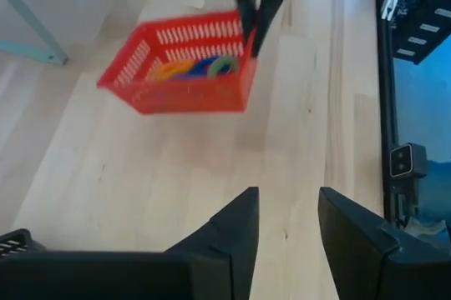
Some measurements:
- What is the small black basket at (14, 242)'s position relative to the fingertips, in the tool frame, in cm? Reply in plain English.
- Approximately 26.6 centimetres left, 12.6 centimetres down and 13.0 centimetres forward.
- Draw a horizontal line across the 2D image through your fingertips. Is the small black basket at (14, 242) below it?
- Yes.
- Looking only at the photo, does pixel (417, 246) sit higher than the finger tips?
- No.
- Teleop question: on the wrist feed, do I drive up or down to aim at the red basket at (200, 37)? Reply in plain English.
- The answer is up.
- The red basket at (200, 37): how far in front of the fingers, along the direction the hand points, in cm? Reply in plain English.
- It's 24.6 centimetres.
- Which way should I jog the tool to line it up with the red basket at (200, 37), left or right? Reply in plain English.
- From what I can see, left.
